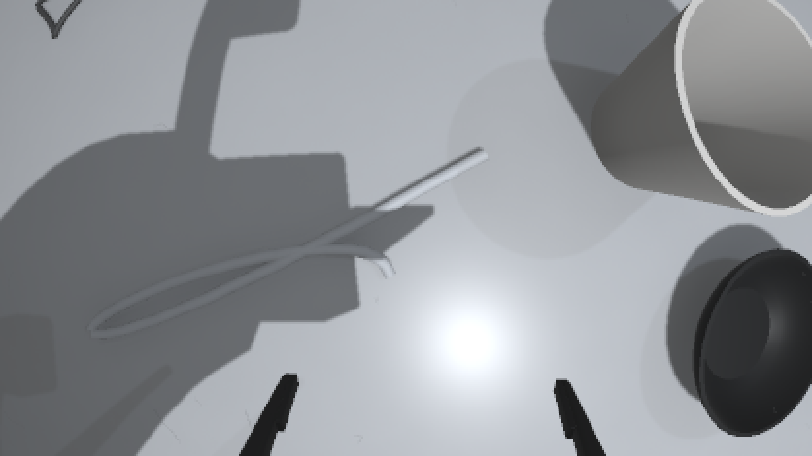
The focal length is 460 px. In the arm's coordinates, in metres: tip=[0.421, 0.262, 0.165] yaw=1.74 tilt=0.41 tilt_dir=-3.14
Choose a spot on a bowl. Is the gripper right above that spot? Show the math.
Bowl: at (760, 342)
Spot straight below the gripper: (410, 298)
Error right in the image ≈ 0.230 m
Error up in the image ≈ -0.028 m
Image right, in the arm's axes = (cos(yaw), sin(yaw)) = (cos(1.74), sin(1.74)) = (-0.168, 0.986)
Image up, in the arm's axes = (-sin(yaw), cos(yaw)) = (-0.986, -0.168)
Move = error right · image right + error up · image up = 0.230 · (-0.168, 0.986) + (-0.028) · (-0.986, -0.168) = (-0.011, 0.231) m
New position = tip + move = (0.421, 0.262) + (-0.011, 0.231) = (0.410, 0.493) m
Distance to move = √((-0.011)² + 0.231²) = 0.231 m
Lined up (within 0.02 m)? 0.231 ≥ 0.02, so no
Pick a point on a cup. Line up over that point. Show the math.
Cup: at (733, 103)
Spot straight below the gripper: (410, 298)
Error right in the image ≈ 0.157 m
Error up in the image ≈ 0.107 m
Image right, in the arm's axes = (cos(yaw), sin(yaw)) = (cos(1.74), sin(1.74)) = (-0.168, 0.986)
Image up, in the arm's axes = (-sin(yaw), cos(yaw)) = (-0.986, -0.168)
Move = error right · image right + error up · image up = 0.157 · (-0.168, 0.986) + 0.107 · (-0.986, -0.168) = (-0.132, 0.137) m
New position = tip + move = (0.421, 0.262) + (-0.132, 0.137) = (0.289, 0.399) m
Distance to move = √((-0.132)² + 0.137²) = 0.190 m
Lined up before the move (within 0.02 m)? 0.190 ≥ 0.02, so no
